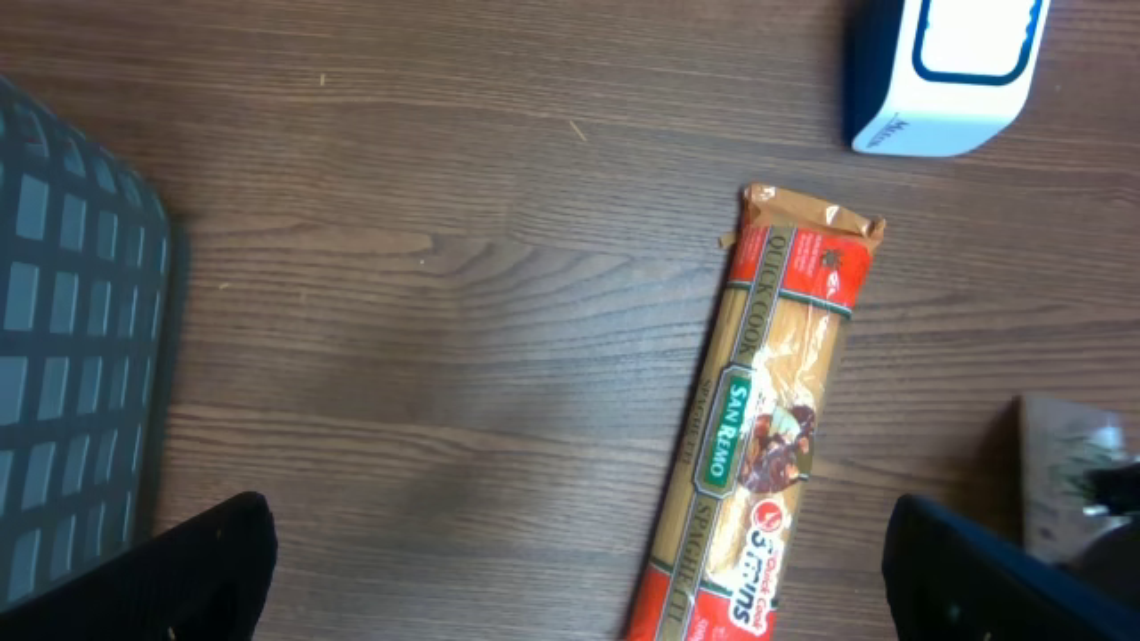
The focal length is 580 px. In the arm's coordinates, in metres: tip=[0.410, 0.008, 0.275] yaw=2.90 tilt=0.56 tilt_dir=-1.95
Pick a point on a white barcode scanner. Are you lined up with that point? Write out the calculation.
White barcode scanner: pixel (939, 52)
Where the gripper would land: (532, 417)
Gap right in the picture ≈ 0.238 m
Gap up in the picture ≈ 0.224 m
Picture right, in the arm's axes = (cos(yaw), sin(yaw)) = (cos(2.90), sin(2.90)) = (-0.971, 0.239)
Picture up, in the arm's axes = (-sin(yaw), cos(yaw)) = (-0.239, -0.971)
Move = gap right × picture right + gap up × picture up = 0.238 × (-0.971, 0.239) + 0.224 × (-0.239, -0.971) = (-0.285, -0.161) m
Target = tip + move = (0.410, 0.008) + (-0.285, -0.161) = (0.125, -0.153) m
Distance to move = √((-0.285)² + (-0.161)²) = 0.327 m
Lined up (within 0.02 m)? 0.327 ≥ 0.02, so no
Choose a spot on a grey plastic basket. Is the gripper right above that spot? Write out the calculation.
Grey plastic basket: pixel (84, 225)
Where the gripper would land: (532, 417)
Gap right in the picture ≈ -0.212 m
Gap up in the picture ≈ 0.093 m
Picture right, in the arm's axes = (cos(yaw), sin(yaw)) = (cos(2.90), sin(2.90)) = (-0.971, 0.239)
Picture up, in the arm's axes = (-sin(yaw), cos(yaw)) = (-0.239, -0.971)
Move = gap right × picture right + gap up × picture up = -0.212 × (-0.971, 0.239) + 0.093 × (-0.239, -0.971) = (0.184, -0.141) m
Target = tip + move = (0.410, 0.008) + (0.184, -0.141) = (0.594, -0.133) m
Distance to move = √(0.184² + (-0.141)²) = 0.232 m
Lined up (within 0.02 m)? 0.232 ≥ 0.02, so no
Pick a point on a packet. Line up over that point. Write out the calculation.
Packet: pixel (809, 241)
Where the gripper would land: (532, 417)
Gap right in the picture ≈ 0.168 m
Gap up in the picture ≈ 0.111 m
Picture right, in the arm's axes = (cos(yaw), sin(yaw)) = (cos(2.90), sin(2.90)) = (-0.971, 0.239)
Picture up, in the arm's axes = (-sin(yaw), cos(yaw)) = (-0.239, -0.971)
Move = gap right × picture right + gap up × picture up = 0.168 × (-0.971, 0.239) + 0.111 × (-0.239, -0.971) = (-0.190, -0.068) m
Target = tip + move = (0.410, 0.008) + (-0.190, -0.068) = (0.220, -0.060) m
Distance to move = √((-0.190)² + (-0.068)²) = 0.202 m
Lined up to begin with (within 0.02 m)? 0.202 ≥ 0.02, so no
